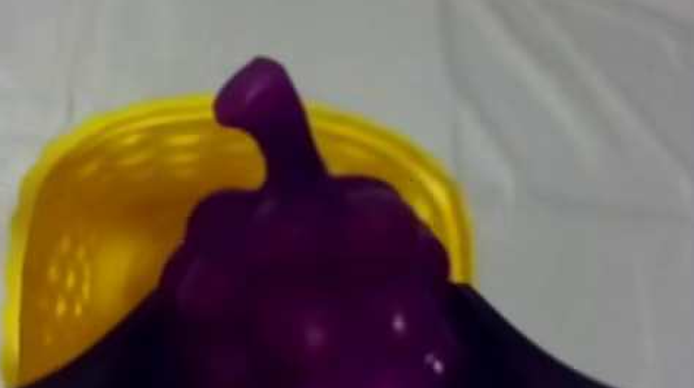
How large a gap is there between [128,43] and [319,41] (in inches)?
4.73

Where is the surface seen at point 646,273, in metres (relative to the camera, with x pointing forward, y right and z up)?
(0.395, 0.232, -0.063)

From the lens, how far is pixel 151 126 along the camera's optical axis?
0.21m

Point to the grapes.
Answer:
(308, 312)

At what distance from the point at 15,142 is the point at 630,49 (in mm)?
479

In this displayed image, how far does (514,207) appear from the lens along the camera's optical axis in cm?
36.8

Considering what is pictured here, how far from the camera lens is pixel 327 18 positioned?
0.36 metres

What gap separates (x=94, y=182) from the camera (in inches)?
8.82

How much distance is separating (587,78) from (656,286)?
0.17 metres

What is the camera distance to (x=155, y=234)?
11.23 inches

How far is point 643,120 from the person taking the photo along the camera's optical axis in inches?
16.98

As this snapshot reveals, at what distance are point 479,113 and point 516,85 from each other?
0.04 meters

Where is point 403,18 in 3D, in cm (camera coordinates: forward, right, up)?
(37.7, 3.9, 12.0)

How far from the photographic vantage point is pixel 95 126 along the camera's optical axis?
0.19 metres

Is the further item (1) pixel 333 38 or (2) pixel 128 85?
(1) pixel 333 38

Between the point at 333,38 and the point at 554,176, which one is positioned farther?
the point at 554,176

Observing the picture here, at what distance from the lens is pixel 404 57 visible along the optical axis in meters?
0.37

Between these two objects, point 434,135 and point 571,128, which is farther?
point 571,128
